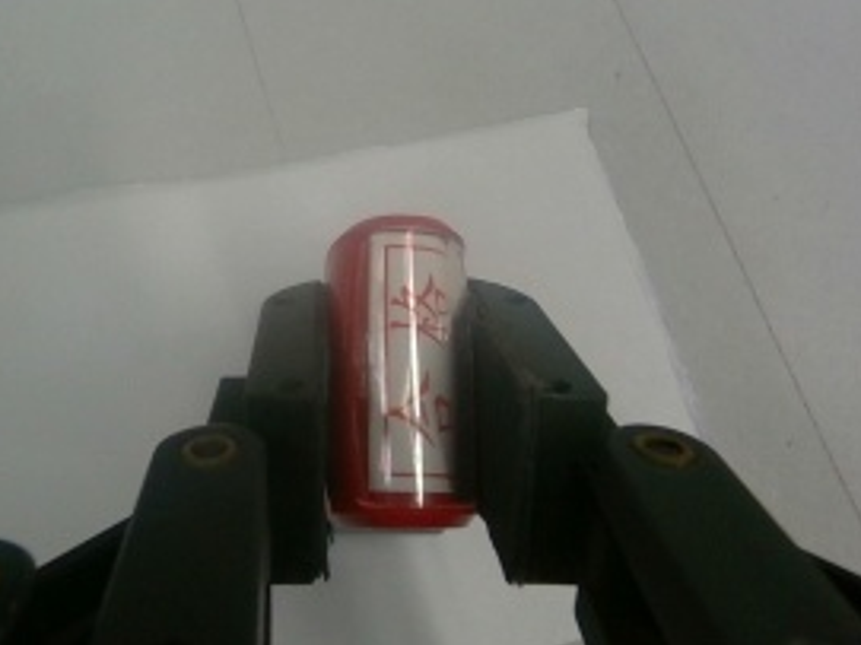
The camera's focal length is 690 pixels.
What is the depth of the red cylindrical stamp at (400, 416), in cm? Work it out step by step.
Real span ≈ 4.2 cm
Edges: (397, 217), (402, 525)
Span in pixels = √((402 - 397)² + (525 - 217)²) = 308 px
Distance from the camera = focal length · real span / span in pixels = 690 · 4.2 / 308 = 9.4 cm
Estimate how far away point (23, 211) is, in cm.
14.6
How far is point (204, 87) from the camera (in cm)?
15.8
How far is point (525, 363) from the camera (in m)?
0.079
